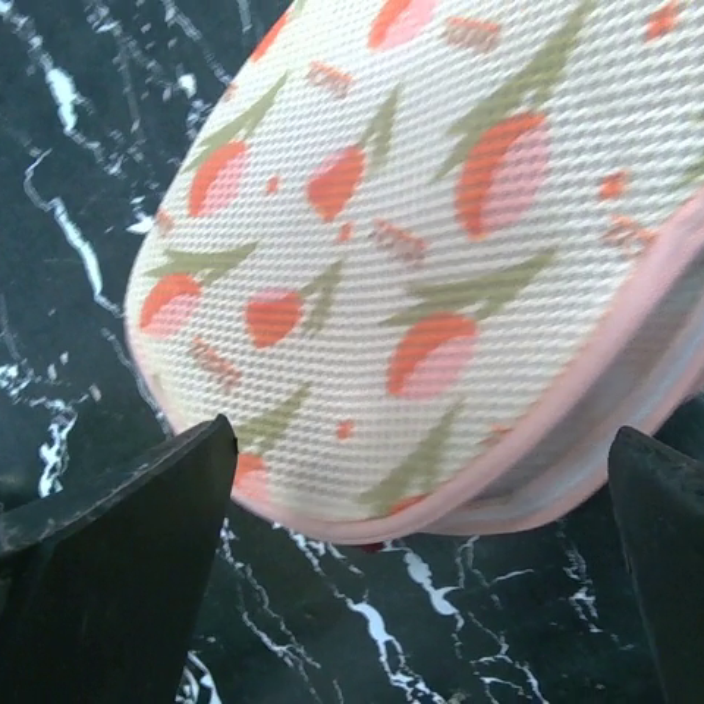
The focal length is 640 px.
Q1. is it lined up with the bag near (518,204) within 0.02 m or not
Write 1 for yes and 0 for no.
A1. 0

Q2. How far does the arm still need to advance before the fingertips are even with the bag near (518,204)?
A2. 0.043 m

